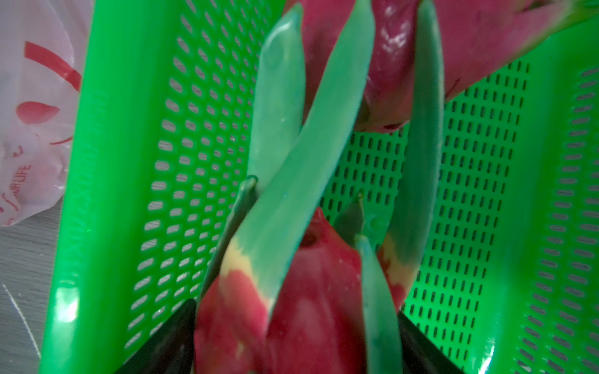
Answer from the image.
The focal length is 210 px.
Camera-to-spot at x=93, y=201 range, in cm? Answer: 6.6 cm.
Camera distance of the spot at x=175, y=303, in cm? Answer: 10.4 cm.
From where the camera sits, does the spot at x=137, y=185 lie nearer than the spot at x=207, y=92? Answer: Yep.
Guess how far the spot at x=314, y=59 is from the lens. Measure in cm. Answer: 8.4 cm.
How much farther from the viewer is the spot at x=466, y=256 than the spot at x=64, y=264, in cm? Answer: 8.7 cm.
Based on this photo, what's the distance between the spot at x=466, y=256 and the spot at x=175, y=303, in cm? Answer: 19.3 cm.
